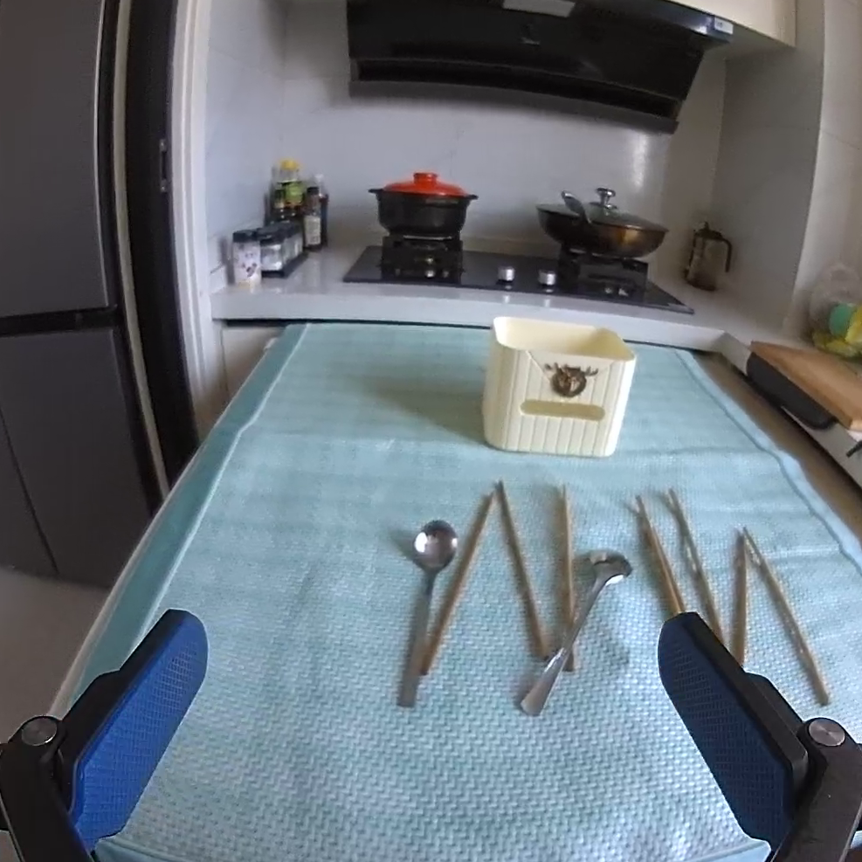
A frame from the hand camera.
1. So which is further, the cream utensil holder at pixel [557, 382] or the fridge at pixel [29, 307]? Tell me briefly.
the fridge
2. 30 cm of clearance, enough for the cream utensil holder at pixel [557, 382]?
yep
3. Out of the red-lidded pot at pixel [426, 204] and the smaller spoon at pixel [610, 568], which is closer in? Answer in a sentence.
It's the smaller spoon.
4. Kindly provide the distance between the red-lidded pot at pixel [426, 204] and the smaller spoon at pixel [610, 568]. No need to be exact. Tell me briefly.
Roughly 93 cm.
